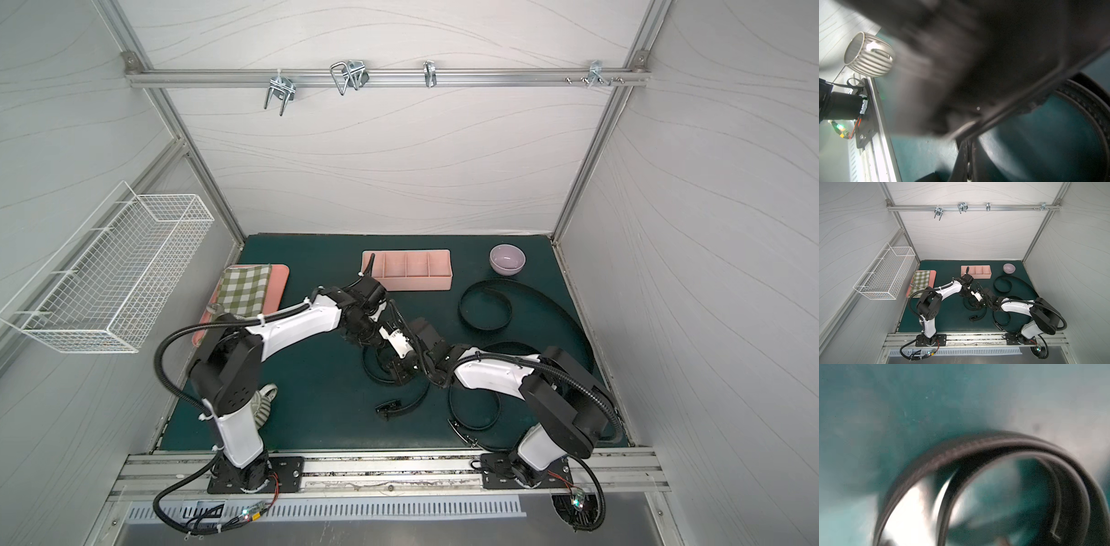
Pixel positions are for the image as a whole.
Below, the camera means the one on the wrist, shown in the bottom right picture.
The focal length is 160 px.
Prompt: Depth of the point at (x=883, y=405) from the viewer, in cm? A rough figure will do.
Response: It's roughly 10 centimetres from the lens.

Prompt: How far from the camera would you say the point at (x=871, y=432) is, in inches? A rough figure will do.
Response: Roughly 4 inches from the viewpoint.

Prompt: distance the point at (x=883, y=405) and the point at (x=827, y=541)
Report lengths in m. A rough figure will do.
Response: Roughly 0.11 metres in a straight line.

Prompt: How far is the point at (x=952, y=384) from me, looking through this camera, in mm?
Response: The camera is 115 millimetres from the point at (x=952, y=384).

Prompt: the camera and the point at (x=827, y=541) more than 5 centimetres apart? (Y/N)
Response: Y

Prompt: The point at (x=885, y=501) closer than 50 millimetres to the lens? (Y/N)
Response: N

